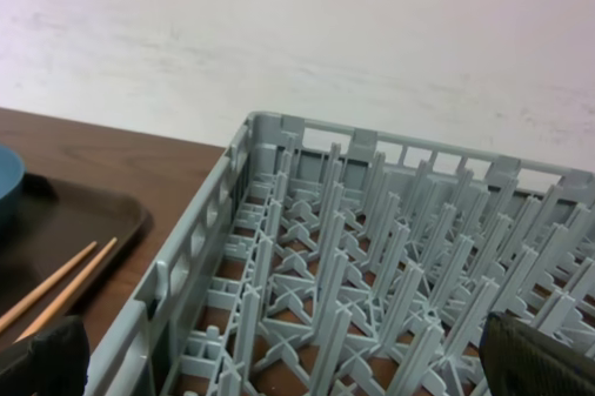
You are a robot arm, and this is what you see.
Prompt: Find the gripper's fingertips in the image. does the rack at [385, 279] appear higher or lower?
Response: higher

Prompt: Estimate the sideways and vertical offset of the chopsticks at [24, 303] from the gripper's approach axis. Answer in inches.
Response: 7.9 to the left; 4.5 down

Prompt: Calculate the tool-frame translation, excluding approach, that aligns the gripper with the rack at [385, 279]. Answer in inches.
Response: 3.4 to the right; 5.0 down

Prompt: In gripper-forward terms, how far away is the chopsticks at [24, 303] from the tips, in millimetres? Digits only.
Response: 157

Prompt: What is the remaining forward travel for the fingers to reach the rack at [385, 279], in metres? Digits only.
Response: 0.210

